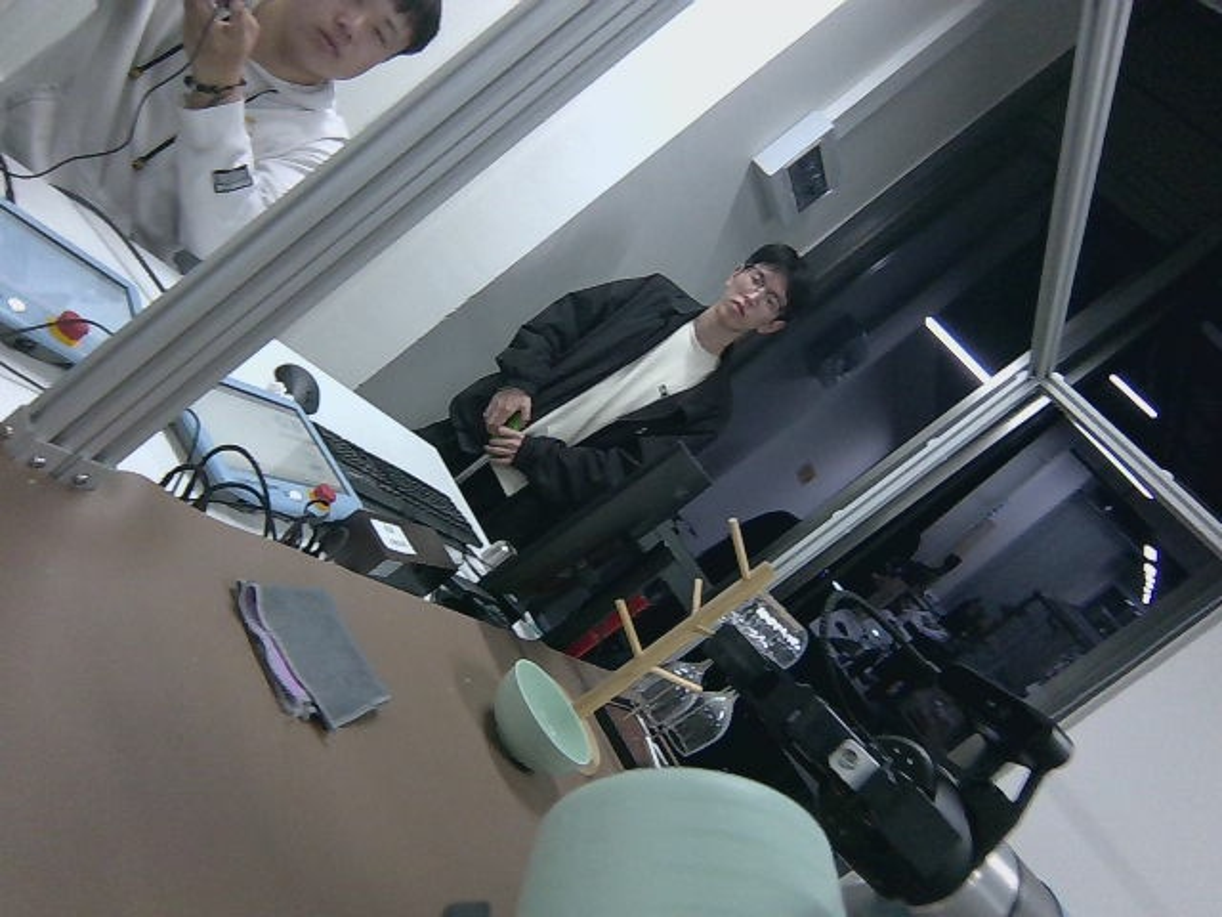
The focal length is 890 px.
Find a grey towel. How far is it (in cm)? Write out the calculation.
Position in the image: (316, 667)
Edges: (267, 586), (348, 720)
Size in pixels = √((348 − 267)² + (720 − 586)²) = 157 px
Real size ≈ 12.4 cm
Depth = focal length × real size / size in pixels = 890 × 12.4 / 157 = 70.3 cm
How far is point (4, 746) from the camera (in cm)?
42.5
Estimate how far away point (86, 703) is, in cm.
48.6
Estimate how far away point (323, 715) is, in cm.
66.8
